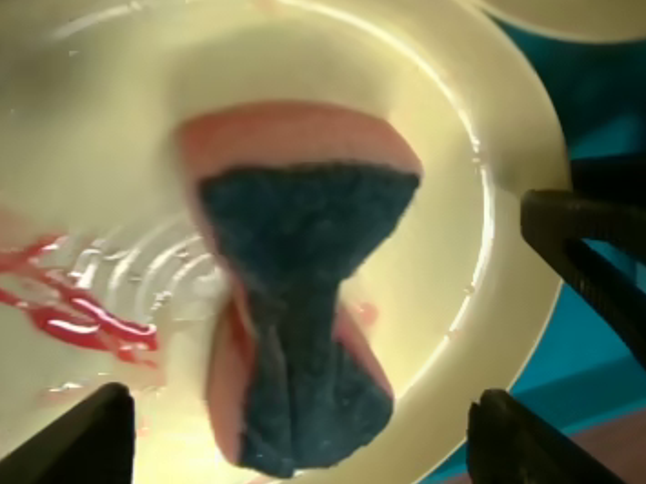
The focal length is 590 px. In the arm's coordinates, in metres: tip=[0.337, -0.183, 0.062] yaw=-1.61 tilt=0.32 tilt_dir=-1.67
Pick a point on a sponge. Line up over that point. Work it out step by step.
Sponge: at (293, 266)
Going straight down, the gripper lands at: (245, 287)
Error right in the picture ≈ 0.010 m
Error up in the picture ≈ 0.005 m
Picture right, in the arm's axes = (cos(yaw), sin(yaw)) = (cos(-1.61), sin(-1.61)) = (-0.039, -0.999)
Picture up, in the arm's axes = (-sin(yaw), cos(yaw)) = (0.999, -0.039)
Move = error right × picture right + error up × picture up = 0.010 × (-0.039, -0.999) + 0.005 × (0.999, -0.039) = (0.005, -0.010) m
Target = tip + move = (0.337, -0.183) + (0.005, -0.010) = (0.342, -0.193) m
Distance to move = √(0.005² + (-0.010)²) = 0.011 m
Already lined up (within 0.02 m)? 0.011 < 0.02, so yes
